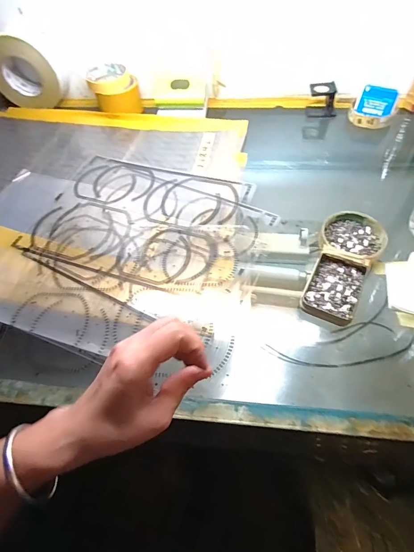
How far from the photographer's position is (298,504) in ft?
1.751

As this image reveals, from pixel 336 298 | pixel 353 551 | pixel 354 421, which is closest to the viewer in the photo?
pixel 354 421

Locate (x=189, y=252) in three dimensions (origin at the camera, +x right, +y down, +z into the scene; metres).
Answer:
(-0.024, -0.032, 0.452)

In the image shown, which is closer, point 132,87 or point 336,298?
point 336,298

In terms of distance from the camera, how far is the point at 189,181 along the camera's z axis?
0.544 metres

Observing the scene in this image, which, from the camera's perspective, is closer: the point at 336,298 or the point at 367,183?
the point at 336,298

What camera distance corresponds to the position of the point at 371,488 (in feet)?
3.072

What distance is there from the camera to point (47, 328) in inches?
15.97

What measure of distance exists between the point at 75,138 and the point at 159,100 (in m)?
0.184

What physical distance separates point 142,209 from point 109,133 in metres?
0.237

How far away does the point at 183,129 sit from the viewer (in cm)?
63.7

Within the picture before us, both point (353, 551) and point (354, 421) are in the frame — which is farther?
point (353, 551)

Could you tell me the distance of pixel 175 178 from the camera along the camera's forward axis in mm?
551

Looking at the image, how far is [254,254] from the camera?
0.439 metres

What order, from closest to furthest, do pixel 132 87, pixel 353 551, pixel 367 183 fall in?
pixel 132 87, pixel 367 183, pixel 353 551

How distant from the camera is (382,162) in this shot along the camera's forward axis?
2.567 ft

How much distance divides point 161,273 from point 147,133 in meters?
0.345

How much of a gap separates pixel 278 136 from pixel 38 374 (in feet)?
2.471

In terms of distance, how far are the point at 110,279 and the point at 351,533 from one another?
0.995 meters

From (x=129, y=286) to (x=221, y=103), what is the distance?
0.509 metres

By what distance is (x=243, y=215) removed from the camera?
1.601ft

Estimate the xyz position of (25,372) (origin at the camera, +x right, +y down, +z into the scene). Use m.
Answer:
(-0.207, 0.110, 0.378)

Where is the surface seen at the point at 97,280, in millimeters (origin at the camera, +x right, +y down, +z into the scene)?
(-143, 6, 434)
